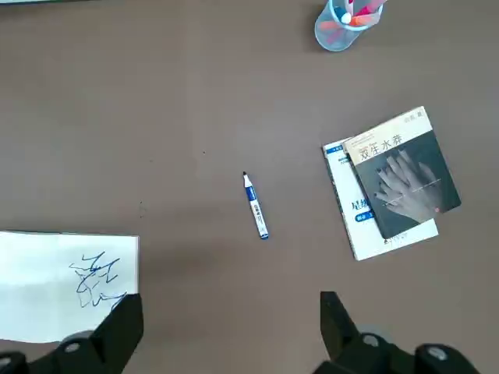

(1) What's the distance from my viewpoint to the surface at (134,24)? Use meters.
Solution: 0.570 meters
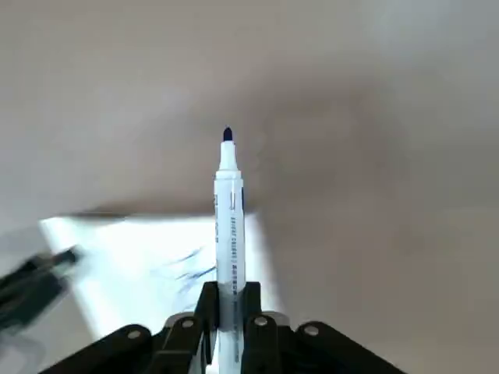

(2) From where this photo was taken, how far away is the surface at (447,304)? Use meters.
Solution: 0.250 meters
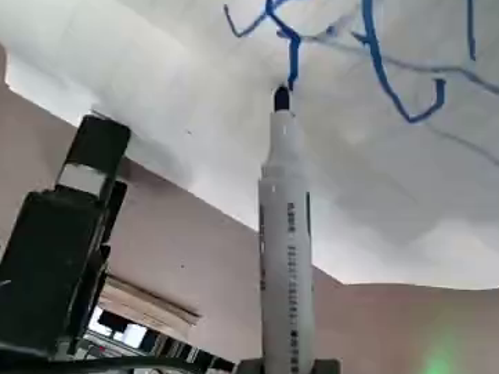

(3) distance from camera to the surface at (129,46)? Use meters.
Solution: 0.175 meters
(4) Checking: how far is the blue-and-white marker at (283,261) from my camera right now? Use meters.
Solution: 0.141 meters
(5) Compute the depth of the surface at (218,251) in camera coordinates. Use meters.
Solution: 0.407 meters
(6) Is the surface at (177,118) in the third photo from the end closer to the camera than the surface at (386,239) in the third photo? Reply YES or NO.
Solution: NO
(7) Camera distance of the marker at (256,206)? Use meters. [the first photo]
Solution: 0.581 meters
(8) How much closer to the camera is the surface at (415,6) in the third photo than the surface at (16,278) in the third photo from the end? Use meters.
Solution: 0.466 meters
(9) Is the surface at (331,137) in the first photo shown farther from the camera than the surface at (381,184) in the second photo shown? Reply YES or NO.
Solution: YES
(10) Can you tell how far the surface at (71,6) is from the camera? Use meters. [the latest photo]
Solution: 0.167 meters
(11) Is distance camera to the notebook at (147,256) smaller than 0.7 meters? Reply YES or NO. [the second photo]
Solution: YES
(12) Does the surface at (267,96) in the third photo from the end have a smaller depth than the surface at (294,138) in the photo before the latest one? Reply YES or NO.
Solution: NO
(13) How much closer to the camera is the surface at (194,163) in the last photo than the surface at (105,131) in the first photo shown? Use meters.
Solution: 0.331 meters
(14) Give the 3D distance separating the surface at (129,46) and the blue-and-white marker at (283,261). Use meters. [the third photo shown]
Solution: 0.086 meters
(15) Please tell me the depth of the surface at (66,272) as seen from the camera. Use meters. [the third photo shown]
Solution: 0.210 meters
